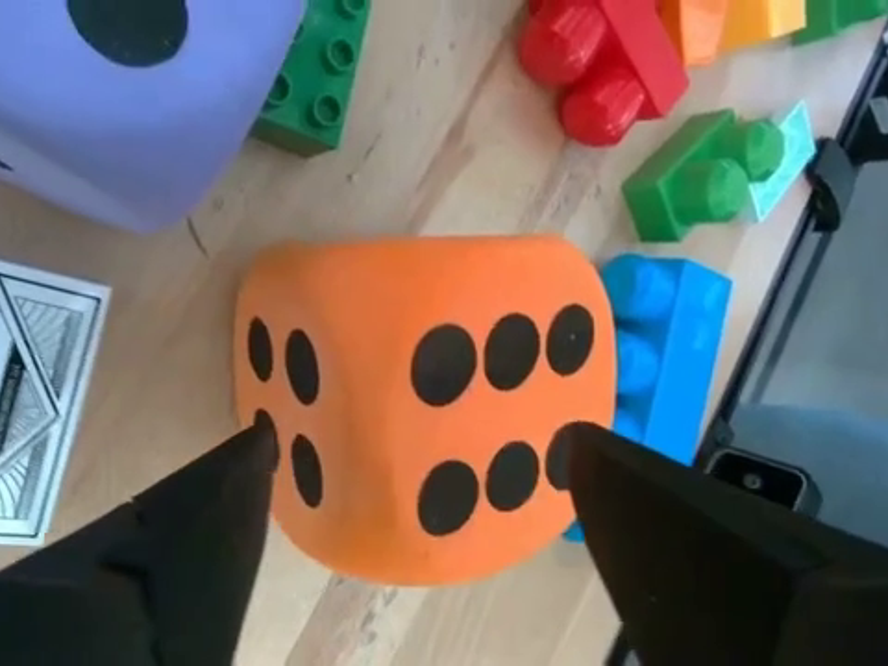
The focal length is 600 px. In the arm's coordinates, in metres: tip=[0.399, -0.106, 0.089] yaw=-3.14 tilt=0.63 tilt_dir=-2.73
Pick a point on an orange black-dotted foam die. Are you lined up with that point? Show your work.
Orange black-dotted foam die: at (422, 345)
Spot straight below the gripper: (360, 422)
Error right in the picture ≈ 0.011 m
Error up in the picture ≈ 0.017 m
Picture right, in the arm's axes = (cos(yaw), sin(yaw)) = (cos(-3.14), sin(-3.14)) = (-1.000, -0.002)
Picture up, in the arm's axes = (-sin(yaw), cos(yaw)) = (0.002, -1.000)
Move = error right · picture right + error up · picture up = 0.011 · (-1.000, -0.002) + 0.017 · (0.002, -1.000) = (-0.011, -0.017) m
Target = tip + move = (0.399, -0.106) + (-0.011, -0.017) = (0.388, -0.123) m
Distance to move = √((-0.011)² + (-0.017)²) = 0.02025 m
Lined up (within 0.02 m)? 0.02025 ≥ 0.02, so no
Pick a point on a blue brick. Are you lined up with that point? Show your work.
Blue brick: at (670, 295)
Spot straight below the gripper: (360, 422)
Error right in the picture ≈ 0.168 m
Error up in the picture ≈ 0.022 m
Picture right, in the arm's axes = (cos(yaw), sin(yaw)) = (cos(-3.14), sin(-3.14)) = (-1.000, -0.002)
Picture up, in the arm's axes = (-sin(yaw), cos(yaw)) = (0.002, -1.000)
Move = error right · picture right + error up · picture up = 0.168 · (-1.000, -0.002) + 0.022 · (0.002, -1.000) = (-0.168, -0.022) m
Target = tip + move = (0.399, -0.106) + (-0.168, -0.022) = (0.231, -0.128) m
Distance to move = √((-0.168)² + (-0.022)²) = 0.169 m
Lined up (within 0.02 m)? 0.169 ≥ 0.02, so no
